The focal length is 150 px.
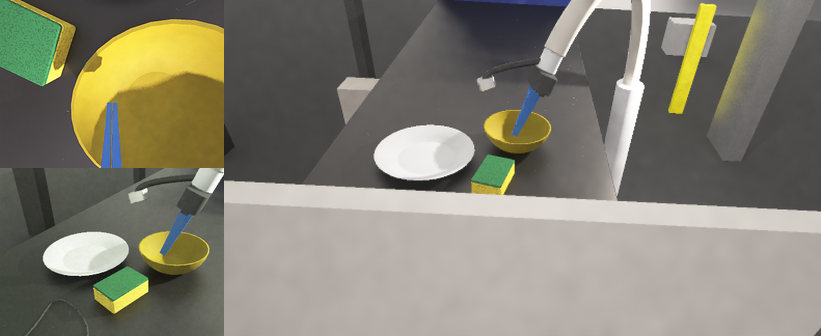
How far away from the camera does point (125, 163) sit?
17.0cm

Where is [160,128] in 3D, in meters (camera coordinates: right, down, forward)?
(0.061, 0.056, 0.187)

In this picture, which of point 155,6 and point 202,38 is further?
point 155,6

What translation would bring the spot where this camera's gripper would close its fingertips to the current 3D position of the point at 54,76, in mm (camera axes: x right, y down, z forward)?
(-67, -28, 42)

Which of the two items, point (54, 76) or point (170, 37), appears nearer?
point (170, 37)

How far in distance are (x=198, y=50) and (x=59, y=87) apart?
164 millimetres

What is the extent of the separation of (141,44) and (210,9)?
7.7 cm

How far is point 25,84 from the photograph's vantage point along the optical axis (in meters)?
0.203

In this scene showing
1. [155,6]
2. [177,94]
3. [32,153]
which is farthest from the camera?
[32,153]

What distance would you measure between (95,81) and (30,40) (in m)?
0.073

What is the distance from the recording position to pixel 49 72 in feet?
0.511

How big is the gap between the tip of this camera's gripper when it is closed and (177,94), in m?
0.087

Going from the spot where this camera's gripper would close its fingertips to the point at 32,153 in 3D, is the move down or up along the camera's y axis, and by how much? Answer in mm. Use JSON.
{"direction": "down", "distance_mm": 95}

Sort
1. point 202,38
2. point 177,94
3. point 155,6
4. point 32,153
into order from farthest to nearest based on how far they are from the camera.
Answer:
point 32,153
point 177,94
point 155,6
point 202,38

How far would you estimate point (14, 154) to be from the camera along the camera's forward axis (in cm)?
25.1

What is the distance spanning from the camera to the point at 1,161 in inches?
10.33

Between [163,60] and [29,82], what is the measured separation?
175 mm

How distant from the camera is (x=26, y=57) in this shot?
146 mm

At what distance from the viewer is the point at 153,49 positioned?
0.146 metres

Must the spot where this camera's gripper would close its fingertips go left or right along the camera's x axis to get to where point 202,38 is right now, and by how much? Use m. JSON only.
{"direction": "right", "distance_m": 0.072}

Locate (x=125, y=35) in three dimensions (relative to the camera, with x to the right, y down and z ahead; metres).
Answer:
(0.010, -0.036, 0.110)

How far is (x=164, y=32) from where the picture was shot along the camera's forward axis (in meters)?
0.119

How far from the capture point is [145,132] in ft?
0.623

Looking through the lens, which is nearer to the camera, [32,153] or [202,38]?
[202,38]

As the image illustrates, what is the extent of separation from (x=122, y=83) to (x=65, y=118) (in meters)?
0.100

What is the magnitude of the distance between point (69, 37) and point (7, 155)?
0.785 feet

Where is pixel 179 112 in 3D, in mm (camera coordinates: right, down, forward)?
(82, 35, 177)
